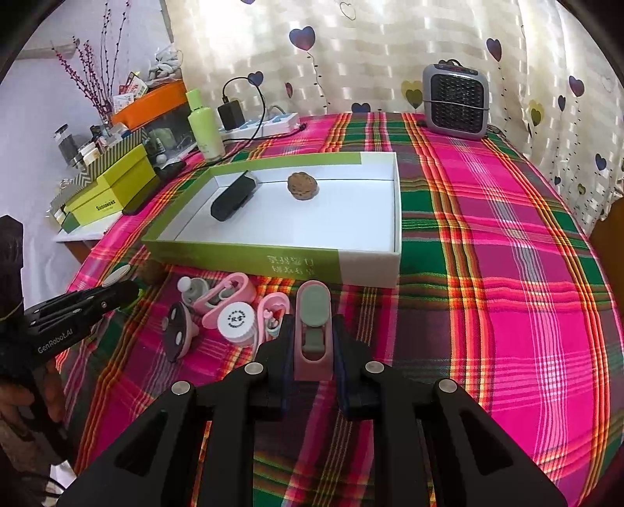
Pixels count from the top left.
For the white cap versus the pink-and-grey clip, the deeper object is the white cap.
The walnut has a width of 0.033 metres.
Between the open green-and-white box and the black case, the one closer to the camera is the open green-and-white box.
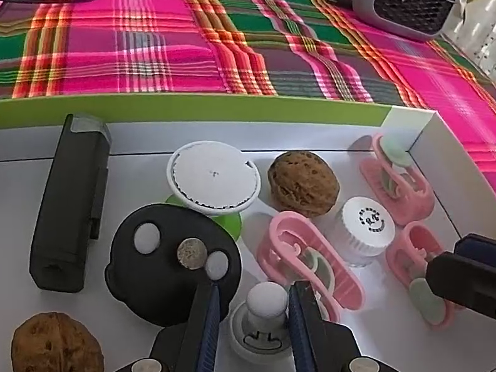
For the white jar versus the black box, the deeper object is the white jar.
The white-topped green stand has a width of 0.034 metres.
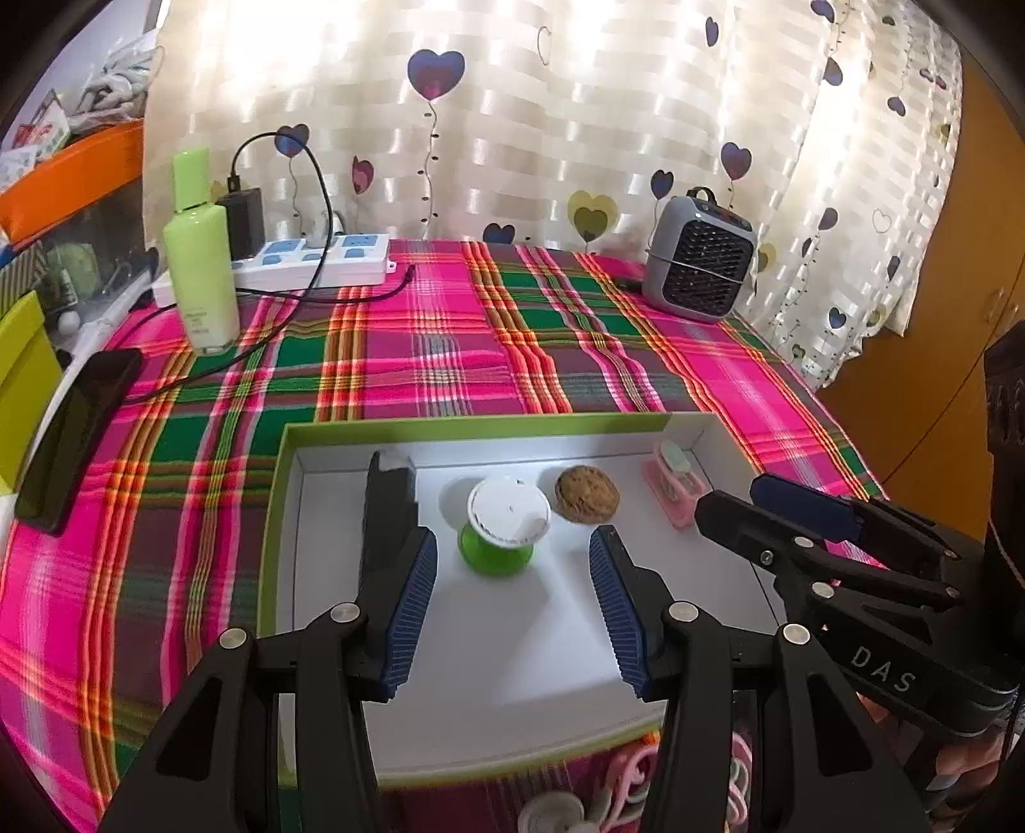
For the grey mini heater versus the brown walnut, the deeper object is the grey mini heater.
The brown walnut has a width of 0.032 metres.
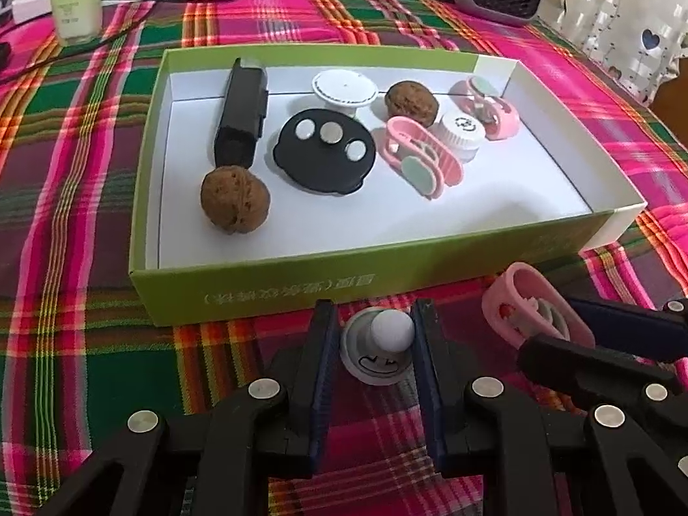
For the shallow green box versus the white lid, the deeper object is the white lid.
